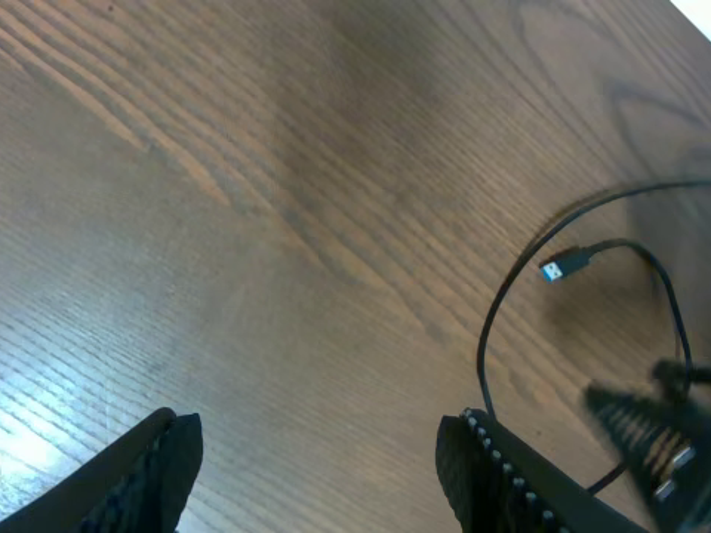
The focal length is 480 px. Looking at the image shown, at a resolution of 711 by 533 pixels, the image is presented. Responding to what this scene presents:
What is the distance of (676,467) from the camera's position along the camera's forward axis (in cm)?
23.9

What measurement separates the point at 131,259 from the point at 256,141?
0.109 meters

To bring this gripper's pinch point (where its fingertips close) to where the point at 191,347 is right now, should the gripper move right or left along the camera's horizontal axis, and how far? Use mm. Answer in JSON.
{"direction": "left", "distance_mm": 96}

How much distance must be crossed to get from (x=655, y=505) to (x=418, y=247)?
0.196 meters

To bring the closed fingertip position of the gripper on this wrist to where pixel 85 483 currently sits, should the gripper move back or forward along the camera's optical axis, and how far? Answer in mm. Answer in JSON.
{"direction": "back", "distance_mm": 33}

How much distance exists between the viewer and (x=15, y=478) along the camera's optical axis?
0.867ft

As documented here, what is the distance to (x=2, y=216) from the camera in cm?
26.1

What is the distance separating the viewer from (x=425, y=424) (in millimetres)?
351

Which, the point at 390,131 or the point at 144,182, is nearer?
the point at 144,182

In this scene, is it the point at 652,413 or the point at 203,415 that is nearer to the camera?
the point at 652,413

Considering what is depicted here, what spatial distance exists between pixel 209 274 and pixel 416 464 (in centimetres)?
19.9

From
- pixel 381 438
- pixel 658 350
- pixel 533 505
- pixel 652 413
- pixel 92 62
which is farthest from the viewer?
pixel 658 350

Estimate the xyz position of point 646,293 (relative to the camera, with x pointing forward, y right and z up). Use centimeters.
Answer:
(41.8, 24.2, -2.3)

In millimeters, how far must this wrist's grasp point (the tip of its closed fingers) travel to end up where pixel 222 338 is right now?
223

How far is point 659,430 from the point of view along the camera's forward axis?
249 mm

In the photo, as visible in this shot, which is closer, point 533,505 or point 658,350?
point 533,505

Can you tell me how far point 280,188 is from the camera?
31.5 centimetres

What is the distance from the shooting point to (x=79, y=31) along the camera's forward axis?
0.899ft

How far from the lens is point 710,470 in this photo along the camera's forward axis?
0.223 meters

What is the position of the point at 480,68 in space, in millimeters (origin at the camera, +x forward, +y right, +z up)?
(364, 92, 147)

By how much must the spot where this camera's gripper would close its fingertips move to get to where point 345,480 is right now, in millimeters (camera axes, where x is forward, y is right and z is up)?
(237, 1, -114)

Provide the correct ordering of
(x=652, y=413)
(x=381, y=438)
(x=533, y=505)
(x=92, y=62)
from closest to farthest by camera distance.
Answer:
(x=533, y=505)
(x=652, y=413)
(x=92, y=62)
(x=381, y=438)

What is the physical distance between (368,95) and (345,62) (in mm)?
26

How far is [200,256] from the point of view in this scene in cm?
29.8

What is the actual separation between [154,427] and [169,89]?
264 millimetres

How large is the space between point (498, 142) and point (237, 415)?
0.271 meters

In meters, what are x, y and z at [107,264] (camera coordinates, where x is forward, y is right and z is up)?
(0.280, -0.150, 0.001)
